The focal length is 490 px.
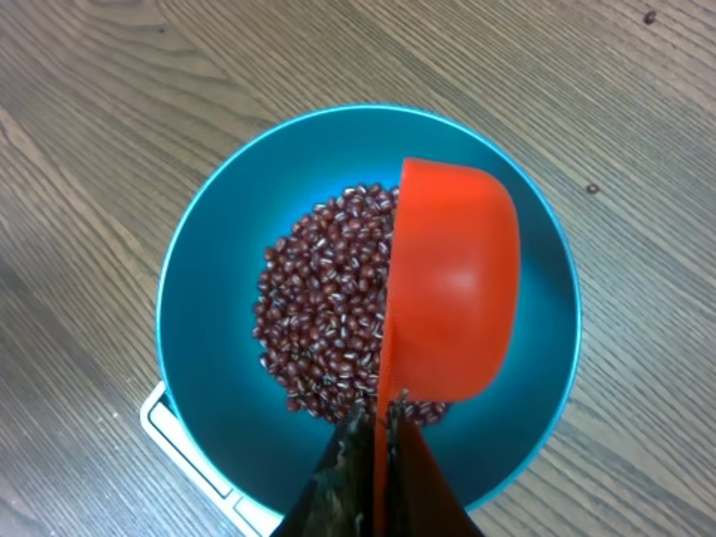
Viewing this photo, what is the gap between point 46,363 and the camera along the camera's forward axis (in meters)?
0.322

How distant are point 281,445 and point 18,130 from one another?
0.293 meters

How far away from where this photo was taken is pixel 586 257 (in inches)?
10.63

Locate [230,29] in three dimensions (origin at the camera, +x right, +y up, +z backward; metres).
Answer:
(-0.085, 0.161, -0.328)

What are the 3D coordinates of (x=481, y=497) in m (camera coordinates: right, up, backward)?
(0.044, -0.082, -0.170)

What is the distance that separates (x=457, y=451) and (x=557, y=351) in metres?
0.066

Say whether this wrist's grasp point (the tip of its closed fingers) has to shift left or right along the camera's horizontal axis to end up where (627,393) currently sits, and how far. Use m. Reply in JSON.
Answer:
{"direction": "right", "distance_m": 0.143}

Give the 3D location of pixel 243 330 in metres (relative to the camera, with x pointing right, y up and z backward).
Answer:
(-0.056, -0.031, -0.244)

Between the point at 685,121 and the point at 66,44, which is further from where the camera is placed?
the point at 66,44

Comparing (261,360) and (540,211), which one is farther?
(261,360)

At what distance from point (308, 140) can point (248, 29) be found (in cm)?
16.5

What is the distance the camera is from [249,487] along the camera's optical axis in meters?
0.190

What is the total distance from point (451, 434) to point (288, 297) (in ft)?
0.337

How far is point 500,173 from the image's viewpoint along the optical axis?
188mm

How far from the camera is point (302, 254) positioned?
247mm

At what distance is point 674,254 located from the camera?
0.858 ft

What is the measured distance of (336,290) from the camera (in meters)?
0.236

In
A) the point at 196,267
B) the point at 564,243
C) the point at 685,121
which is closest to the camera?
the point at 564,243

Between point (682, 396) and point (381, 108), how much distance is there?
0.223 m

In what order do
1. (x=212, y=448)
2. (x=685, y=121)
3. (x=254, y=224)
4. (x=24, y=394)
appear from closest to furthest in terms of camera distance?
(x=212, y=448) < (x=254, y=224) < (x=685, y=121) < (x=24, y=394)

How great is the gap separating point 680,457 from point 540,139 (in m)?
0.194

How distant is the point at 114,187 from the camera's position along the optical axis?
0.329 metres

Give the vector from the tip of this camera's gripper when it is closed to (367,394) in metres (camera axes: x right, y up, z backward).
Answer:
(-0.001, -0.027, -0.142)

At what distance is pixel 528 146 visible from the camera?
0.283 m

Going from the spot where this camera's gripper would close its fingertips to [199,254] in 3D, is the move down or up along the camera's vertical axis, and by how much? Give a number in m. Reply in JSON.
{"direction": "up", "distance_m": 0.041}

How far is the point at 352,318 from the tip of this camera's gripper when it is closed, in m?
0.140

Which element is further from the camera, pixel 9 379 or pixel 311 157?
pixel 9 379
